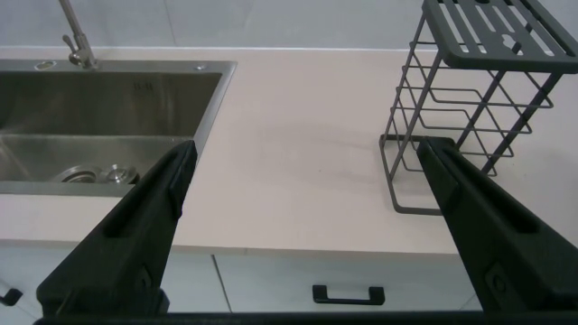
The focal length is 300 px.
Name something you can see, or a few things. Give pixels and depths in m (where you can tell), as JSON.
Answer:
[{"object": "rack", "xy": [479, 117]}, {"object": "drawer handle", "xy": [348, 294], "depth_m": 0.404}]

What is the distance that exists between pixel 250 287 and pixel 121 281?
1.161 ft

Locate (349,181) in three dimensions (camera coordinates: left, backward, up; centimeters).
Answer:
(-8.1, -37.9, -1.8)

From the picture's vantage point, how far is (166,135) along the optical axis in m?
0.69

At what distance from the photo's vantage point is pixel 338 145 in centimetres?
43.1

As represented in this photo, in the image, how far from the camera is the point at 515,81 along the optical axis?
0.57m

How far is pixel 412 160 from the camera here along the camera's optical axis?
0.40 m

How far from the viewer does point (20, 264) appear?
0.35 meters

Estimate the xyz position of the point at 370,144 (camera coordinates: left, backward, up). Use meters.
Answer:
(-0.123, -0.434, 0.033)

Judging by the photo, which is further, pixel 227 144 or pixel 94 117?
pixel 94 117

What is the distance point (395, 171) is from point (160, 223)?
1.156 ft

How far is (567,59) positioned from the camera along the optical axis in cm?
23.4

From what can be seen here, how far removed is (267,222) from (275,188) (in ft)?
0.17

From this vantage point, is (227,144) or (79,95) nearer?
(227,144)

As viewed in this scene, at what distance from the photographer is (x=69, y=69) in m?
0.63

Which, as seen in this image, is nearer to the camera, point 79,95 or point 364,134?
point 364,134

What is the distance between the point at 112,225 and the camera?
0.263 feet

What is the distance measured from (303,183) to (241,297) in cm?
19.2
